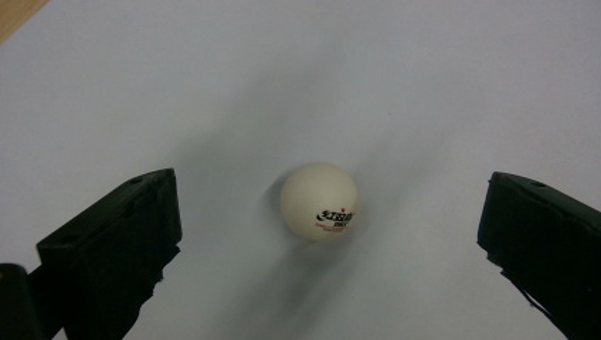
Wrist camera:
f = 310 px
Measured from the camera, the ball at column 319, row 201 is 14.1 cm away.
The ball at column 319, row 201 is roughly 3.8 cm across.
